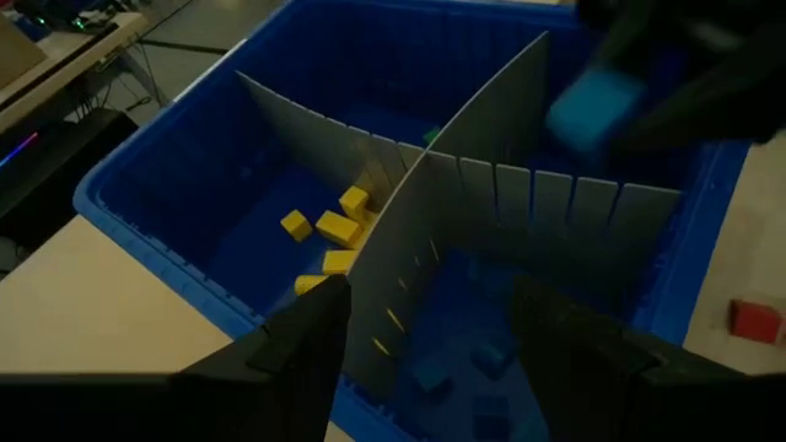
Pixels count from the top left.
the blue block located at (489, 405) approach depth from the jaw tips ... 21.0 cm
offset from gripper axis to the red block located at (757, 319) ... right by 32.7 cm; down by 15.4 cm
the blue block located at (489, 405) lateral position vs fingertips ... right by 8.2 cm
the red block located at (757, 319) range from camera ... 36.7 cm
vertical end effector jog to the blue block located at (489, 405) in wrist frame ... down by 24.6 cm
